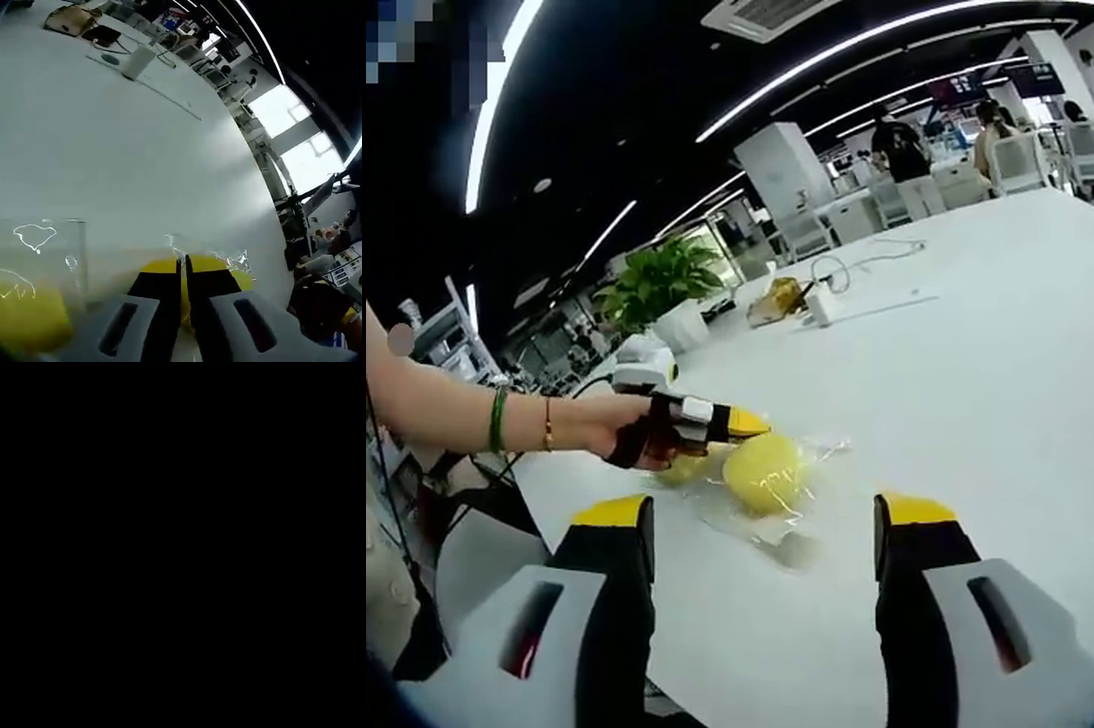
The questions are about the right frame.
closer one? the potted plant @ (662,274) / the white table @ (1035,351) -> Going with the white table.
From the spot at (900,253), how far is the spot at (602,525)? -> Just about 793 millimeters.
distance from the white table @ (1035,351) to the yellow silicone ball @ (764,471)? -> It's about 300 millimeters.
Taking the yellow silicone ball @ (764,471) as the closer one, how much farther is the spot at (606,225)? -> I'd say 4737 millimeters.
What's the depth of the spot at (602,525) in this frame? -> That's 87 millimeters.
What's the range from the camera to the spot at (588,329)? -> Around 5591 millimeters.
